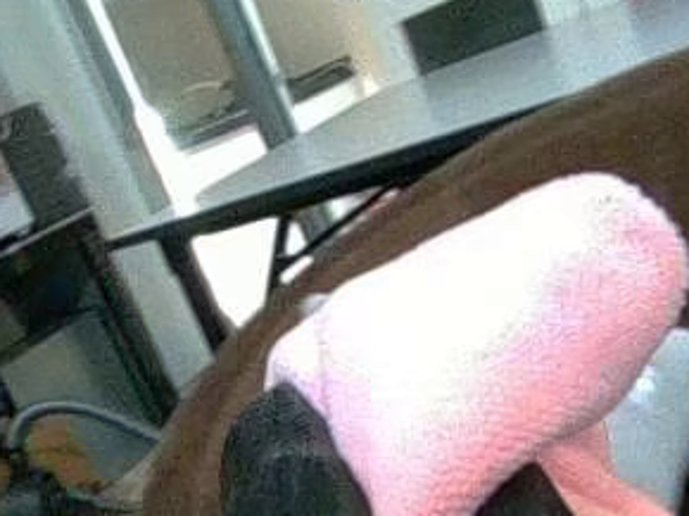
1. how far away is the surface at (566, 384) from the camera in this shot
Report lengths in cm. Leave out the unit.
7.6
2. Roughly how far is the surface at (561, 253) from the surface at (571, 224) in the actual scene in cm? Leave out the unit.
0.3
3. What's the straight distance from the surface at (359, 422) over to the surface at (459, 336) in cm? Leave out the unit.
1.0
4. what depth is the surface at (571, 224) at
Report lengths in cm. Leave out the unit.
8.1
